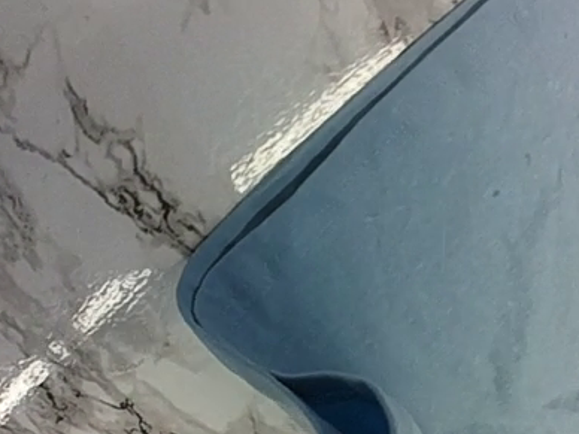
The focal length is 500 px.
Estimate the camera's range to pixel x=158, y=124. A rough figure will do. Say it as you would aloud.
Answer:
sixteen centimetres
Need the farther of pixel x=169, y=328 and pixel x=575, y=266 from the camera.
Answer:
pixel x=575, y=266
How much is the distance from pixel x=217, y=61 to pixel x=169, y=328? A rough figure will do. Say it as you would aloud.
Answer:
nine centimetres
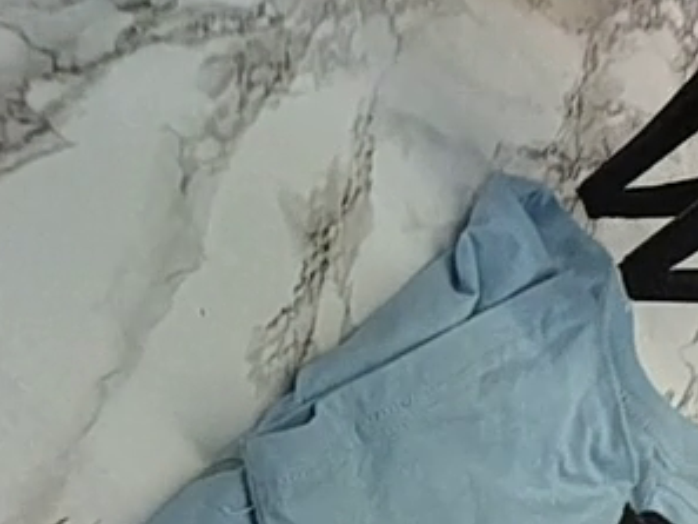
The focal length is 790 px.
Estimate the camera's range to pixel x=334, y=471. A rough figure will do. Say it as you would aloud.
Answer:
twenty-four centimetres
Need the farther of pixel x=414, y=339 and pixel x=396, y=27 from the camera.
Answer:
pixel x=396, y=27
How much is the distance from pixel x=142, y=410 to pixel x=334, y=471? A rough figure will do. Say it as you would aloud.
Answer:
six centimetres
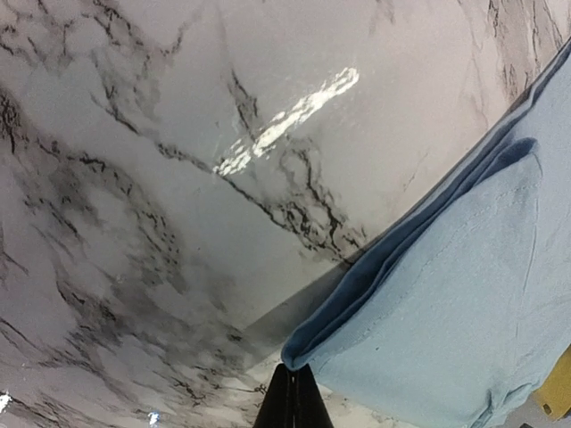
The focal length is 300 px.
Estimate the camera's range to pixel x=309, y=110. A rough figure will do. Say it as you would aloud.
Answer:
eight centimetres
How much is the distance from pixel x=298, y=134 to pixel x=91, y=97? A rough figure will do. Say it as you would aloud.
Answer:
five centimetres
